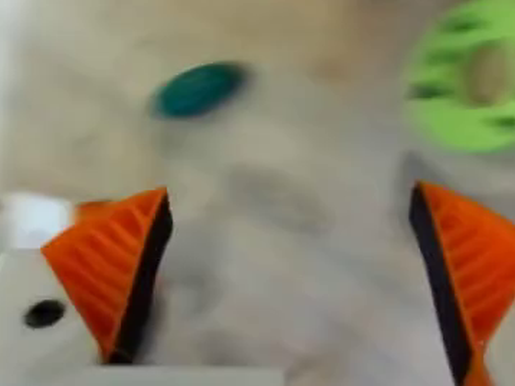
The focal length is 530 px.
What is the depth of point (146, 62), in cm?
49.2
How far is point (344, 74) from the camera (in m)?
0.373
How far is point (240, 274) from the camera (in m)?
0.442
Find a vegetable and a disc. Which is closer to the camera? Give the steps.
Vegetable: at (199, 88), depth ≈ 41.5 cm
Disc: at (494, 62), depth ≈ 30.1 cm
Compare the depths: 30.1 < 41.5
Answer: disc
